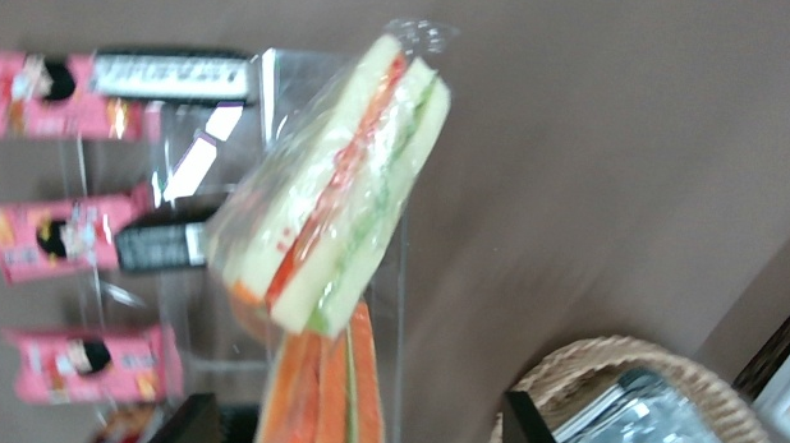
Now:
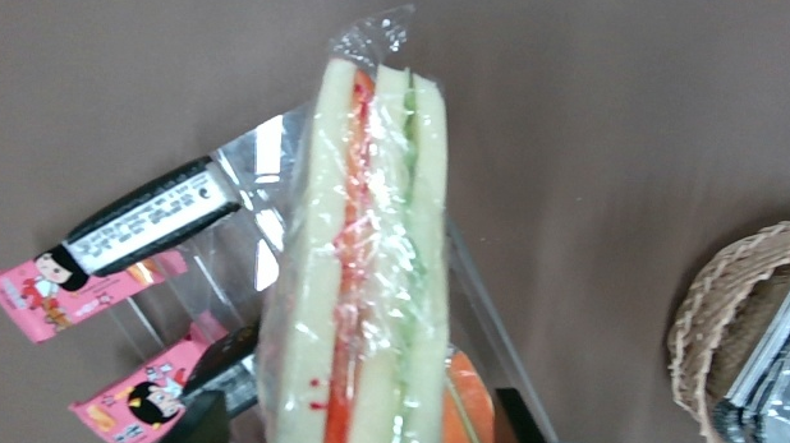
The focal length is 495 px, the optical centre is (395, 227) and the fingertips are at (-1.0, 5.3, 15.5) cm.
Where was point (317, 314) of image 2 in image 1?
[306, 190]
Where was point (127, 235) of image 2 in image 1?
[150, 76]
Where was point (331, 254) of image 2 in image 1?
[331, 159]
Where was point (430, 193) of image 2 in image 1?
[413, 159]
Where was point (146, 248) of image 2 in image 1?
[160, 95]
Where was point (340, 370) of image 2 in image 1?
[305, 235]
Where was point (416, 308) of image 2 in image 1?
[371, 224]
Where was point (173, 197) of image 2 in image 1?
[207, 65]
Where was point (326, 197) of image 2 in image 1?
[342, 122]
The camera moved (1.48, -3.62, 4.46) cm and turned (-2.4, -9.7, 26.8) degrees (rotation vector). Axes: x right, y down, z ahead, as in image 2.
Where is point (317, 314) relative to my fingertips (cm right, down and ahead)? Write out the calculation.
Same point in image 1: (306, 190)
Lens distortion: small
With the camera's turn undone = (306, 190) rotated by (2.4, 9.7, -26.8) degrees = (376, 195)
Disparity in y = 195 - 314 = -119 px
Pixels from centre = 195 - 227 = -32 px
Depth = (focal length × move down - pixels from centre × move ahead) / disparity = (495 × (-3.62) - (-32) × 4.46) / (-119) = (-1791.9 - (-142.72)) / (-119) = -1649.18 / (-119) = 13.9 cm
Right of the camera = (x - centre x) × depth / focal length = (317 - 395) × 13.9 / 495 = -2.2 cm
Down from the camera = (y - centre y) × depth / focal length = (314 - 227) × 13.9 / 495 = 2.4 cm
From the fingertips = (right, down, depth) - fingertips = (-2.2, 2.4, 13.9) - (-1.0, 5.3, 15.5) = (-1.2, -2.9, -1.6) cm
If I closed now, would that point be between the fingertips? no
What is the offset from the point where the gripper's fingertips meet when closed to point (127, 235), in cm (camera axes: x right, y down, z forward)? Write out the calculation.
Same point in image 1: (150, 76)
Lens distortion: small
With the camera's turn undone = (150, 76) rotated by (2.4, 9.7, -26.8) degrees = (201, 166)
Disparity in x = 201 - 127 = 74 px
Pixels from centre = 201 - 395 = -194 px
Depth = (focal length × move right - pixels from centre × move ahead) / disparity = (495 × 1.48 - (-194) × 4.46) / 74 = (732.6 - (-865.24)) / 74 = 1597.84 / 74 = 21.6 cm
Right of the camera = (x - centre x) × depth / focal length = (127 - 395) × 21.6 / 495 = -11.7 cm
Down from the camera = (y - centre y) × depth / focal length = (235 - 227) × 21.6 / 495 = 0.3 cm
From the fingertips = (right, down, depth) - fingertips = (-11.7, 0.3, 21.6) - (-1.0, 5.3, 15.5) = (-10.7, -5.0, 6.1) cm
If I closed now, would that point be between the fingertips? no
